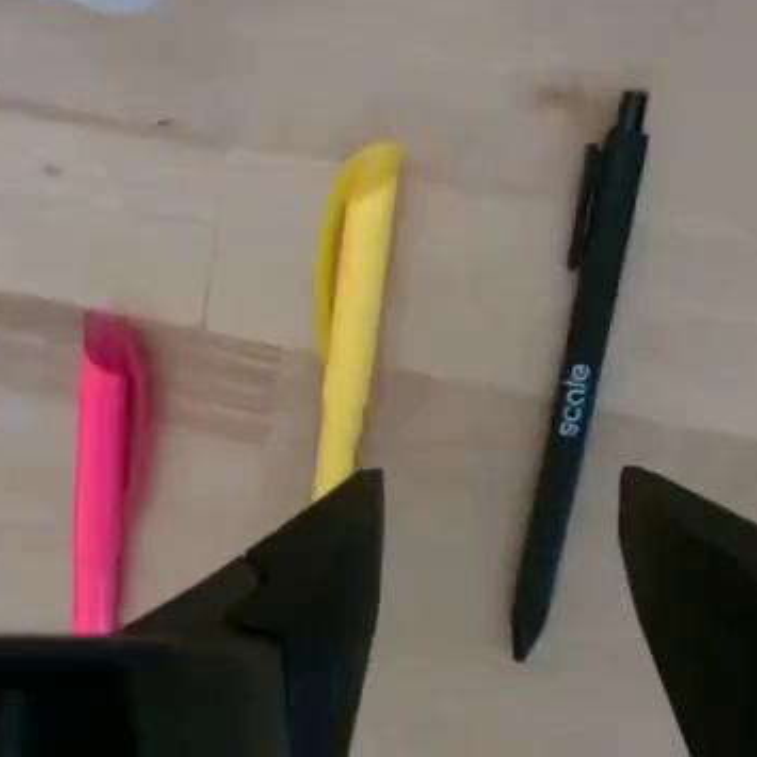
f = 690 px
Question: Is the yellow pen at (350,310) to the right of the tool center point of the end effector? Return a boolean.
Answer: False

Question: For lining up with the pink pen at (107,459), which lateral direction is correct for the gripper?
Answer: Left.

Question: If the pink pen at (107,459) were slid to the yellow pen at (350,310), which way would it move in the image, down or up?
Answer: Up.

